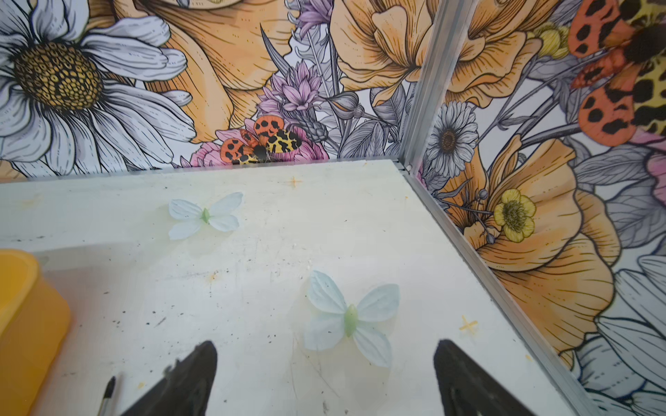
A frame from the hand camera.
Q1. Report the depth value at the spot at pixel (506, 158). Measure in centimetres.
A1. I'd say 30.9 centimetres.

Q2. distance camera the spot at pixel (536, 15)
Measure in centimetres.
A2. Looks like 25.9 centimetres.

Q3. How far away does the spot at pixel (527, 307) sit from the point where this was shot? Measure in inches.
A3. Looks like 11.9 inches.

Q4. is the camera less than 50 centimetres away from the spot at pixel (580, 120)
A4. yes

